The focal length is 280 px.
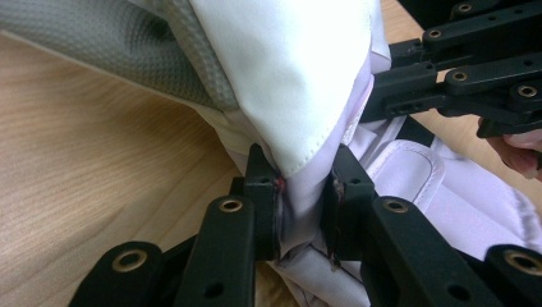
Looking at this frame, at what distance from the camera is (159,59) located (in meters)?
0.08

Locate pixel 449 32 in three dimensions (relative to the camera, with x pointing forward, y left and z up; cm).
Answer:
(13.2, -8.6, 5.8)

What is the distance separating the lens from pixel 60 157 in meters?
0.11

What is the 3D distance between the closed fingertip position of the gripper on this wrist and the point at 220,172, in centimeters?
4.1

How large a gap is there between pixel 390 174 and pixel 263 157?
0.165ft

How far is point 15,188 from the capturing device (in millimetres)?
97

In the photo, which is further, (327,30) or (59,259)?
(59,259)

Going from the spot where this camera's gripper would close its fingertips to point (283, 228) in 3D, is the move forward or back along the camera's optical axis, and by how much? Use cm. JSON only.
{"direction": "back", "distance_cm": 2.3}

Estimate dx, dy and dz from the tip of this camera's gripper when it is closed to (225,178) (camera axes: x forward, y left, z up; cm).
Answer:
(2.2, 3.2, -0.5)

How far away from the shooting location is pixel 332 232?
0.08 m

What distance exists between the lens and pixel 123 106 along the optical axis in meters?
0.13

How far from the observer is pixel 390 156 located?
10.7 centimetres

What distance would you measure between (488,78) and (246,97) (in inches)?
3.92

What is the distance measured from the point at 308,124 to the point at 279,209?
0.03 m

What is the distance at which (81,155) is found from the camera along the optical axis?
111 mm

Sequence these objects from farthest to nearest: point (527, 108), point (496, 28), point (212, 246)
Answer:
1. point (496, 28)
2. point (527, 108)
3. point (212, 246)

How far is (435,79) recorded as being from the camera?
0.12 metres

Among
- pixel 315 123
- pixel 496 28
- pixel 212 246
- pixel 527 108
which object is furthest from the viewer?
pixel 496 28

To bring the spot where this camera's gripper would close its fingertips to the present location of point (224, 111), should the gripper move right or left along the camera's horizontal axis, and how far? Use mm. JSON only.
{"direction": "left", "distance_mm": 23}

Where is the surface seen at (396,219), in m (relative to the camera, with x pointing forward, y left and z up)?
(0.062, -0.028, -0.015)

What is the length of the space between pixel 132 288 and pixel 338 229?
0.166ft

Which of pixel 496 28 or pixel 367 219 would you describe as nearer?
pixel 367 219

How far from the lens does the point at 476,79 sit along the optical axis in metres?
0.11

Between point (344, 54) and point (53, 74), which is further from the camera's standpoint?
point (53, 74)

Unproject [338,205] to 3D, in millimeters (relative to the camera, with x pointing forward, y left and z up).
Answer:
(74, -18, -14)

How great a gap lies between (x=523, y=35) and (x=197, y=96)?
5.85 inches

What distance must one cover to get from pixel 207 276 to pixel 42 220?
84mm
